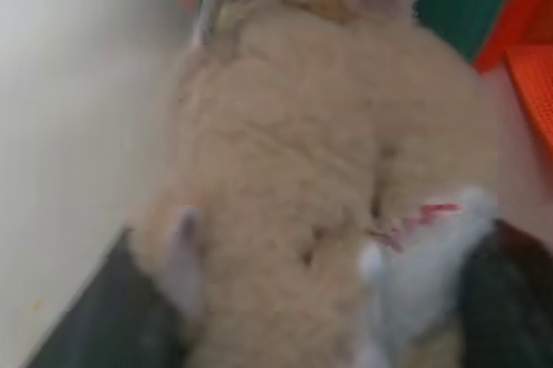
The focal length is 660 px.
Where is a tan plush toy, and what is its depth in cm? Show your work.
Location: (317, 280)
Edges: (136, 219), (461, 279)
Size in pixels = sqrt((461 - 136)^2 + (279 - 219)^2) = 330 px
True size ≈ 3.9 cm
Distance from the camera = focal length * true size / size in pixels = 660 * 3.9 / 330 = 7.8 cm
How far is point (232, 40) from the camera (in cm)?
9.0
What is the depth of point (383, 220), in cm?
7.9
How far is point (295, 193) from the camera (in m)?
0.078
